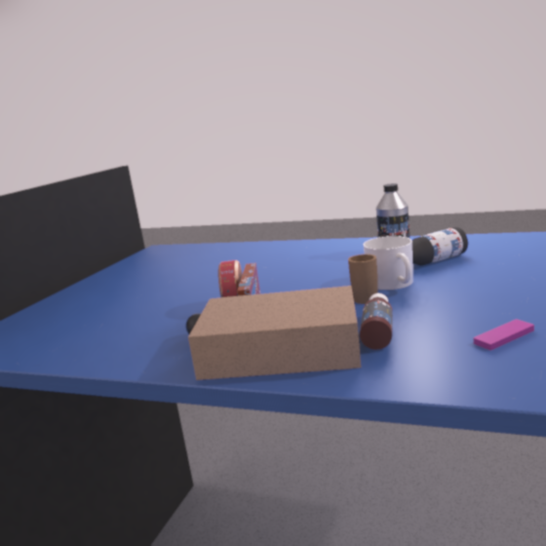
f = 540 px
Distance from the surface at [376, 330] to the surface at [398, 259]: 0.246m
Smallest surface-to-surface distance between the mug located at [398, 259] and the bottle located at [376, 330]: 0.092m
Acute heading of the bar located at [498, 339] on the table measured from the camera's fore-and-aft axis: 63 deg
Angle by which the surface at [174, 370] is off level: 0 deg
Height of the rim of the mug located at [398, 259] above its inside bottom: 0.071m
